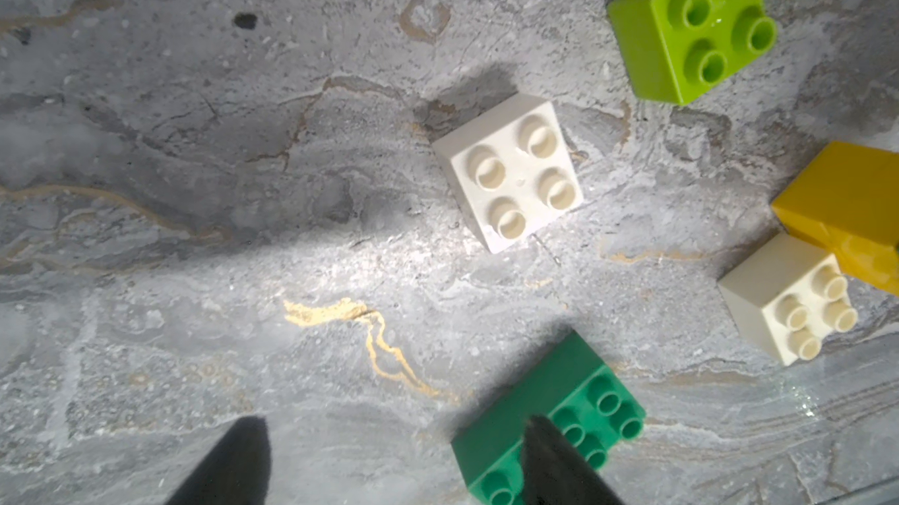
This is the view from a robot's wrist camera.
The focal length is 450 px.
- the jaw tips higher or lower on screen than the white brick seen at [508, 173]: lower
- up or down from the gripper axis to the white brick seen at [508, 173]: up
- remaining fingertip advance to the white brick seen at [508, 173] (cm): 5.2
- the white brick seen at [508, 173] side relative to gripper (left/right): right
